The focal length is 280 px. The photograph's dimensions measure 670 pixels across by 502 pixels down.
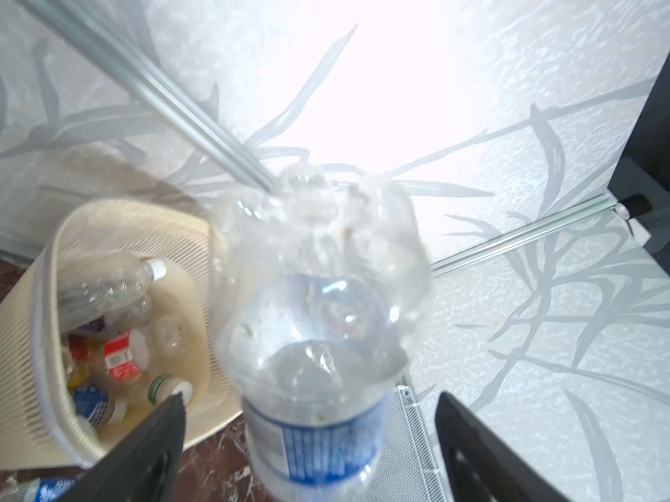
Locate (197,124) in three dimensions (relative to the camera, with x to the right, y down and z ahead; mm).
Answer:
(-174, -150, 339)

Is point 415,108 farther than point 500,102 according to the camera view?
No

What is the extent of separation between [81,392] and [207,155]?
1.156 ft

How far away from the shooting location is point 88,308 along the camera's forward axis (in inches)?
13.27

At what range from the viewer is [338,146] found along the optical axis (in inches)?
17.61

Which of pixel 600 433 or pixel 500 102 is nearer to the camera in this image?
pixel 500 102

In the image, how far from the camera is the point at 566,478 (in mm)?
653

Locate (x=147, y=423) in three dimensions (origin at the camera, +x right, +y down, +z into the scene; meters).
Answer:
(-0.052, 0.045, 0.074)

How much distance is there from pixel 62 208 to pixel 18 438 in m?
0.312

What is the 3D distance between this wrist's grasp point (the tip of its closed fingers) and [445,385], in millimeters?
797

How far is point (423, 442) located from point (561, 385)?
342 mm

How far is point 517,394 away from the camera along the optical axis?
0.726 meters

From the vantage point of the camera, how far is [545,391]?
711 mm

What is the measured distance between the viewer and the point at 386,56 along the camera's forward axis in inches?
14.15

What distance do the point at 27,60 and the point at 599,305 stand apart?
1.084 m

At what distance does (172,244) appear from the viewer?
39.5 centimetres

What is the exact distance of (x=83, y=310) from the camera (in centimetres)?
33.2

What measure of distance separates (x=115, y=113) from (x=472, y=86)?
0.482 metres

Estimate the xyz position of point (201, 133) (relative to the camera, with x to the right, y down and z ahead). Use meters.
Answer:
(-0.173, -0.142, 0.349)

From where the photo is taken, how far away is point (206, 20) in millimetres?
279

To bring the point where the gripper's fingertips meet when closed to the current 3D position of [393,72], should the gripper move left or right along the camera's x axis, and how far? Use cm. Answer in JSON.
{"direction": "right", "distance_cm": 8.5}

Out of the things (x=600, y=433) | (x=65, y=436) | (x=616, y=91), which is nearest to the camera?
(x=65, y=436)

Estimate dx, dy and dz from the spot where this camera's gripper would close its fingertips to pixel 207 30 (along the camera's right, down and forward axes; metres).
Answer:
(-0.126, -0.269, 0.192)

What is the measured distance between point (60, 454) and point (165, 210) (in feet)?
0.816

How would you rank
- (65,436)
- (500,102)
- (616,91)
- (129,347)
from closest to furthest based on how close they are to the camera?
(65,436), (129,347), (500,102), (616,91)

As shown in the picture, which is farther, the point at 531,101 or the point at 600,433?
the point at 600,433

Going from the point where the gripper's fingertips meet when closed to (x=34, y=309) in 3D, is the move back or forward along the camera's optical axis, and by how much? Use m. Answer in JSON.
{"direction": "forward", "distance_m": 0.116}
